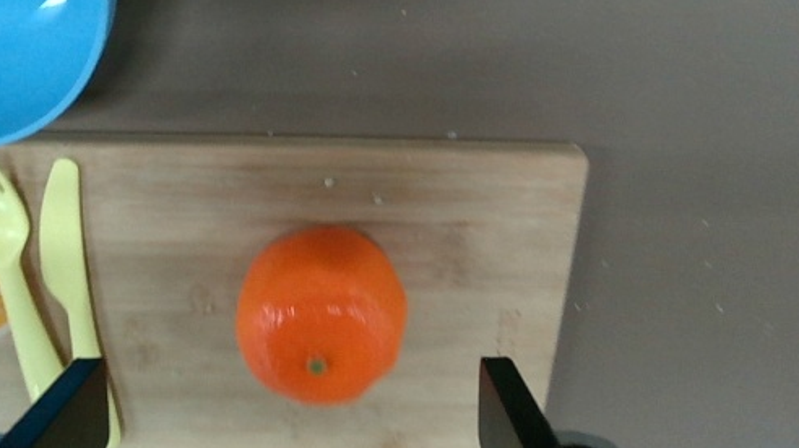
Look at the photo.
(1) I need to know which of the orange @ (320, 312) and the cutting board @ (476, 219) is farther from the camera.
Solution: The cutting board.
(2) narrower than 30 mm, the orange @ (320, 312)? Answer yes or no.
Solution: No.
